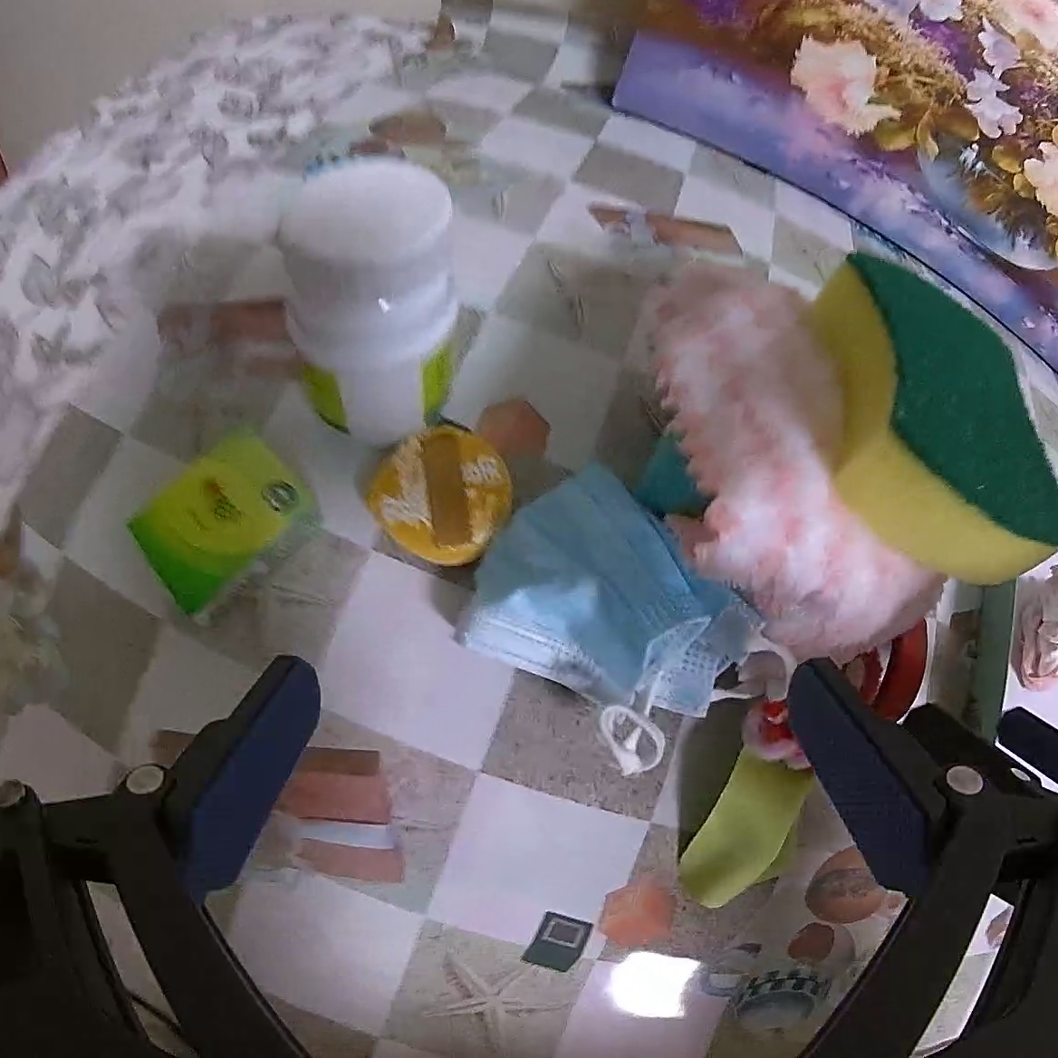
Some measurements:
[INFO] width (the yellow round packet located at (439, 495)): 1.9 inches.
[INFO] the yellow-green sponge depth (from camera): 3.8 inches.
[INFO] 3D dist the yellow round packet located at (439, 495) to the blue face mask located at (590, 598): 2.7 inches.
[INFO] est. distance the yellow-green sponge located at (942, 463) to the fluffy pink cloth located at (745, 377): 2.3 inches.
